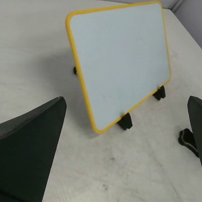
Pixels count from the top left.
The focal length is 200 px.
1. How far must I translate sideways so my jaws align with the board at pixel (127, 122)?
1.4cm right
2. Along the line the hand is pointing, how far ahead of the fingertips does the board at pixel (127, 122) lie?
10.9cm
